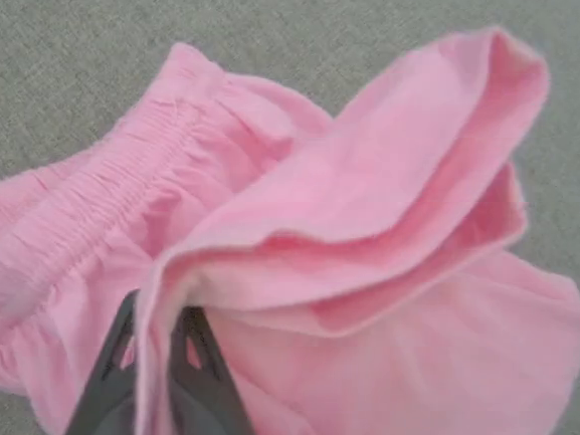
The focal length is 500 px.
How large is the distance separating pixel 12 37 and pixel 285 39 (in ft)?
0.346

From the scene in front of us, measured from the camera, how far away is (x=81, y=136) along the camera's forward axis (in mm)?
173

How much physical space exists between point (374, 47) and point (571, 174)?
9.3 centimetres

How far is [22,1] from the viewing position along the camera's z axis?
18.3cm

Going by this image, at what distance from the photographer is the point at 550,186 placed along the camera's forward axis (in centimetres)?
22.3

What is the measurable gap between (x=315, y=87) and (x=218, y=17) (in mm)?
47

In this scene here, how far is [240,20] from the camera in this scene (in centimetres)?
20.5

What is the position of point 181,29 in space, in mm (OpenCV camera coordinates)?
(-42, -73, 197)

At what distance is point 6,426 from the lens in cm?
14.4

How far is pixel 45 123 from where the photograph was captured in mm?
172

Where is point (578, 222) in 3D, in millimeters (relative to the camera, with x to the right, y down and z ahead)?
(109, 3, 221)

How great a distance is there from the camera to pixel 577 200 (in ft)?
0.738

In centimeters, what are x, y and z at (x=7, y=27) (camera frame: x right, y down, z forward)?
(-10.6, -7.4, 17.9)

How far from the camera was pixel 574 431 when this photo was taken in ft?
0.630

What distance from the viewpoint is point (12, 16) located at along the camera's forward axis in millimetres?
180
